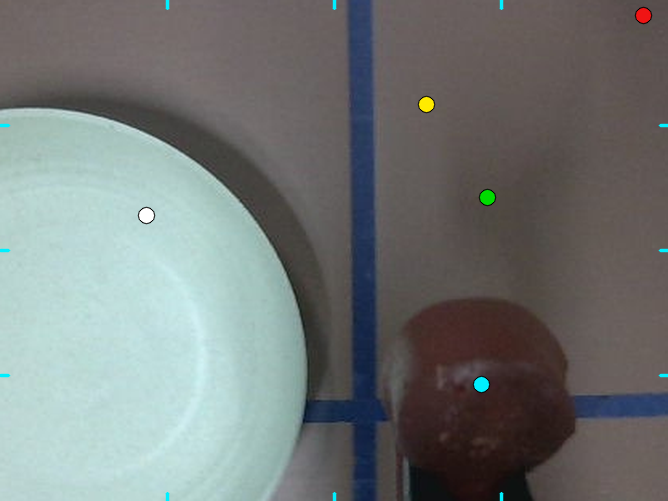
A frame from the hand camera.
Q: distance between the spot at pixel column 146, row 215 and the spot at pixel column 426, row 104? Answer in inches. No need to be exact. Roughly 5 in
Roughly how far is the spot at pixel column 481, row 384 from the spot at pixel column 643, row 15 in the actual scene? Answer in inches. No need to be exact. Roughly 9 in
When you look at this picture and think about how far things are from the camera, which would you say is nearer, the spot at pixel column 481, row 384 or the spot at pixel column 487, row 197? The spot at pixel column 481, row 384
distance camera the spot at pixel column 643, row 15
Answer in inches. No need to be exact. Roughly 11 in
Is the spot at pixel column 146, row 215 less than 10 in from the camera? Nope
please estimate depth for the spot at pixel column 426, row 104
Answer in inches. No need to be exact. Roughly 12 in
